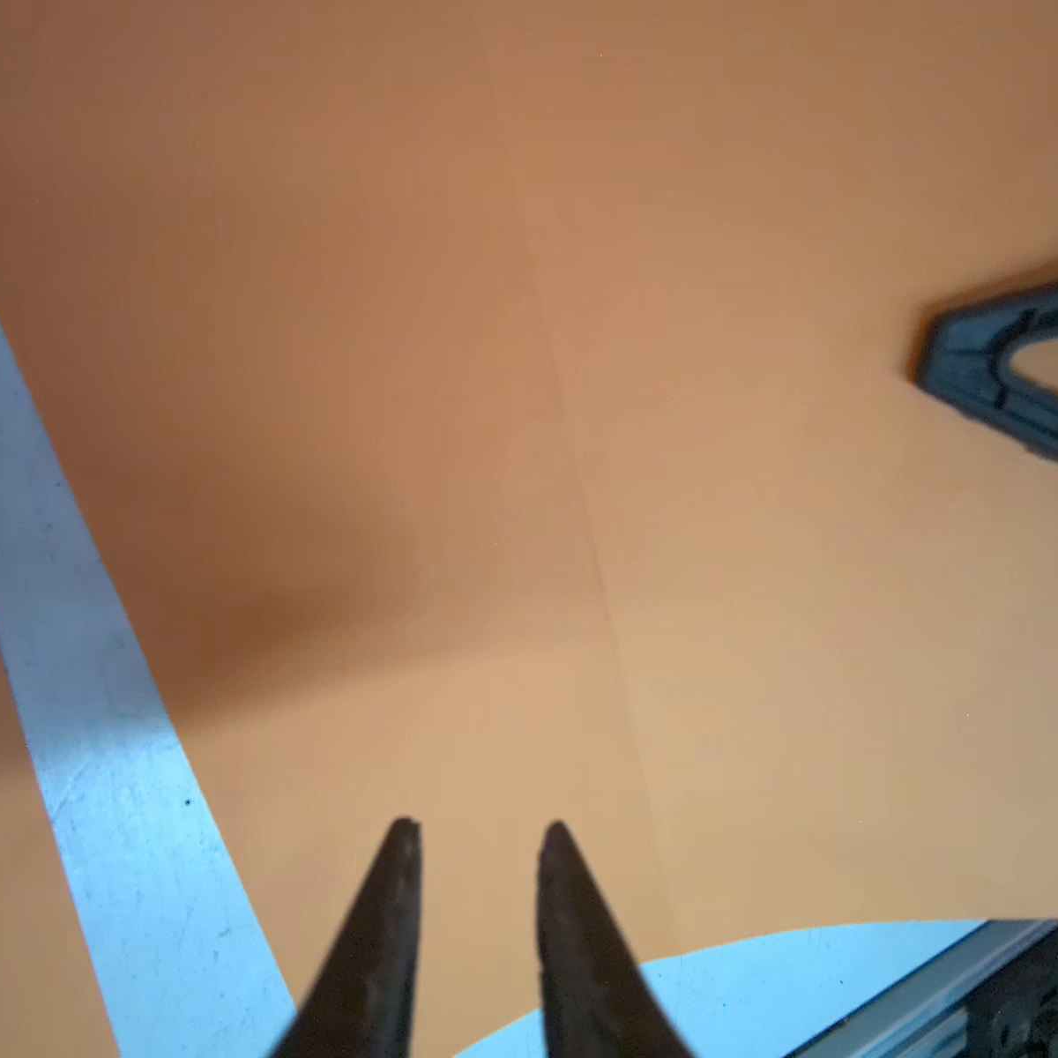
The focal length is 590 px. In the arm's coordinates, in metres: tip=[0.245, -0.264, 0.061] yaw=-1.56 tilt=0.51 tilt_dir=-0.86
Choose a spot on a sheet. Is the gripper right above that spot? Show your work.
Sheet: at (537, 457)
Spot straight below the gripper: (388, 717)
Gap right in the image ≈ 0.035 m
Gap up in the image ≈ 0.058 m
Image right, in the arm's axes = (cos(yaw), sin(yaw)) = (cos(-1.56), sin(-1.56)) = (0.011, -1.000)
Image up, in the arm's axes = (-sin(yaw), cos(yaw)) = (1.000, 0.011)
Move = gap right × image right + gap up × image up = 0.035 × (0.011, -1.000) + 0.058 × (1.000, 0.011) = (0.058, -0.034) m
Target = tip + move = (0.245, -0.264) + (0.058, -0.034) = (0.303, -0.298) m
Distance to move = √(0.058² + (-0.034)²) = 0.067 m
Lined up (within 0.02 m)? 0.067 ≥ 0.02, so no
